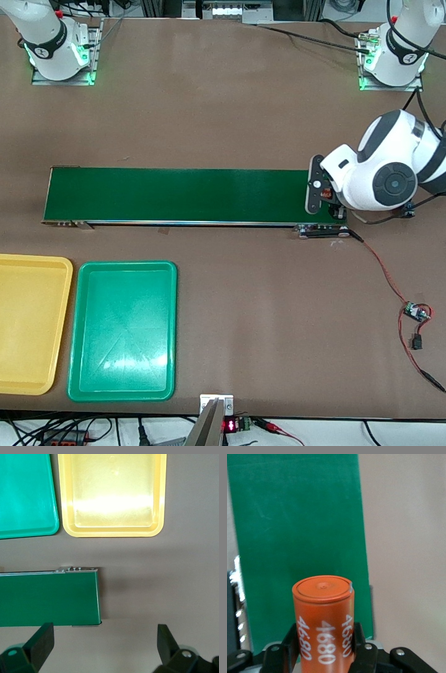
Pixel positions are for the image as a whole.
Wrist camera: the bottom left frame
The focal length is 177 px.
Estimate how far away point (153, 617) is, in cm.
54.6
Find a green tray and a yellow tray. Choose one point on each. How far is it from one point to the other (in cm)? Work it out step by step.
Green tray: at (12, 495), depth: about 47.9 cm
Yellow tray: at (111, 495), depth: about 47.0 cm
Difference in the image plane: about 27.1 cm
Depth difference = 47.9 - 47.0 = 0.9 cm
Distance = sqrt(difference in the image plane^2 + depth difference^2) = sqrt(27.1^2 + 0.9^2) = 27.1 cm
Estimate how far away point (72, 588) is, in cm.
46.1
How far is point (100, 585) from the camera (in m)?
0.528
